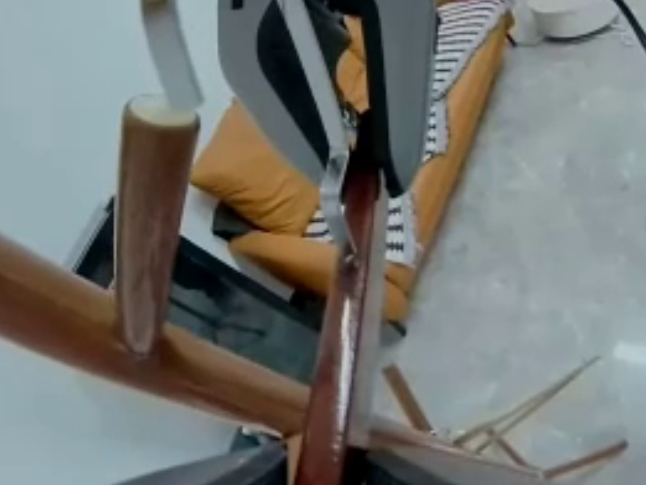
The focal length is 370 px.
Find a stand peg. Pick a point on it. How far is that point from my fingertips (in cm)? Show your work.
Where the fingertips would meet: pixel (339, 439), depth ≈ 11.0 cm
Stand peg: pixel (157, 214), depth ≈ 8.4 cm
Ahead = object depth − fingertip depth = 8.4 − 11.0 = -2.6 cm
Right of the fingertips ≈ -4.5 cm
Down from the fingertips ≈ -6.6 cm
Straight-line distance = √(ahead² + right² + down²) = √((-2.6)² + (-4.5)² + (-6.6)²) = 8.4 cm
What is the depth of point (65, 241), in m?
1.152
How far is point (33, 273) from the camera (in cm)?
10.6
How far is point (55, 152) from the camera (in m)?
1.084
